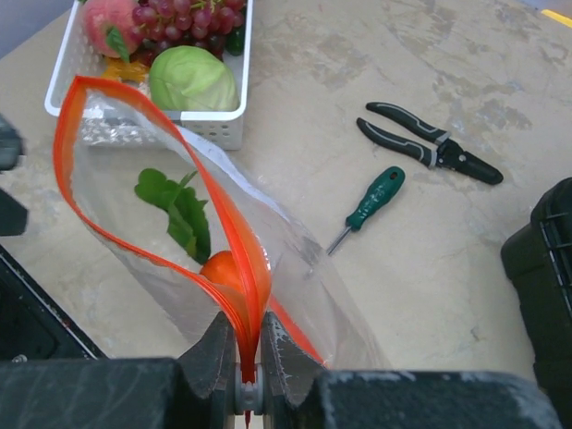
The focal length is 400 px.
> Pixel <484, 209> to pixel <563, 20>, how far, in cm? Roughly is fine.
About 33 centimeters, straight-line.
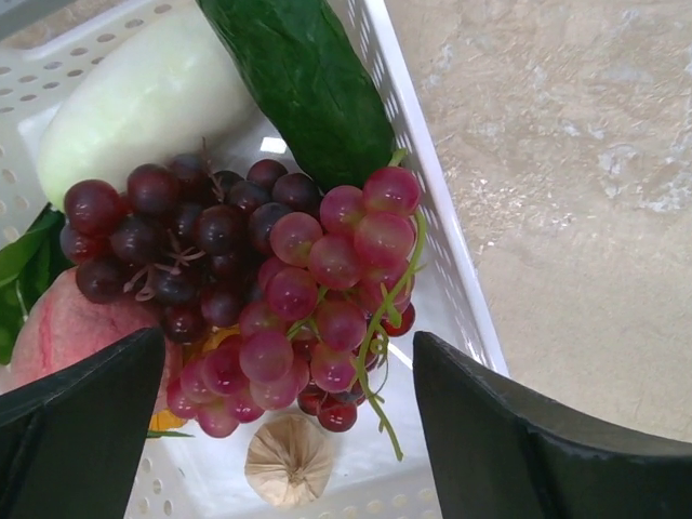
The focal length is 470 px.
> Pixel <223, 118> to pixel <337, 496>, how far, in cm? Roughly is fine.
About 23 centimeters, straight-line.
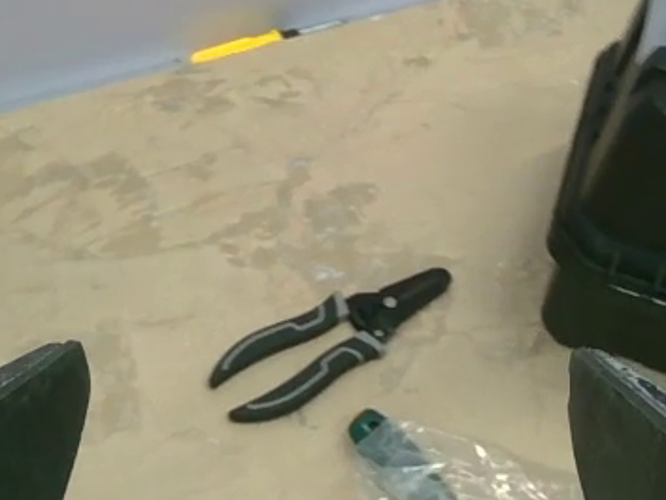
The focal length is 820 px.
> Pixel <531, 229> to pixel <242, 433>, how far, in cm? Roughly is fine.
About 26 centimeters, straight-line.
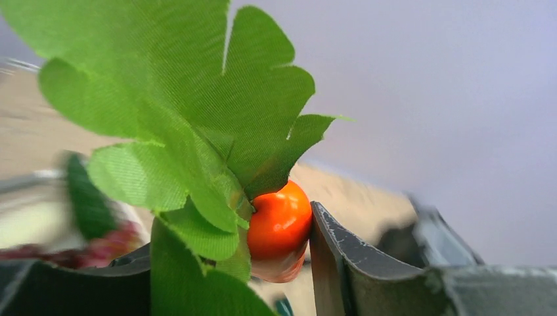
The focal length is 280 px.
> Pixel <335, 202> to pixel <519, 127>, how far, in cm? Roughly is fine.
About 58 centimeters, straight-line.
